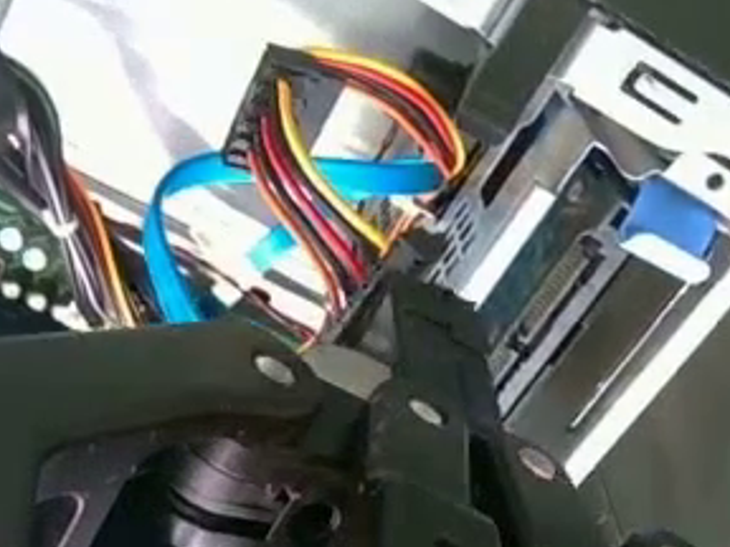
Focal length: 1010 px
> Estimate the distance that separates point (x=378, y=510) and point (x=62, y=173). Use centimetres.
~20.0 centimetres
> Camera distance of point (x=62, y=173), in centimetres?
Point (x=62, y=173) sits about 26.8 centimetres away.
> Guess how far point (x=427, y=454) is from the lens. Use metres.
Its depth is about 0.112 metres.
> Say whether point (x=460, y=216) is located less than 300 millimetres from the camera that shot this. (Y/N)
Y
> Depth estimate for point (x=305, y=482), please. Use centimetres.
Looks like 10.7 centimetres.
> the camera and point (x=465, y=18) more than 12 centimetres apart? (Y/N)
Y
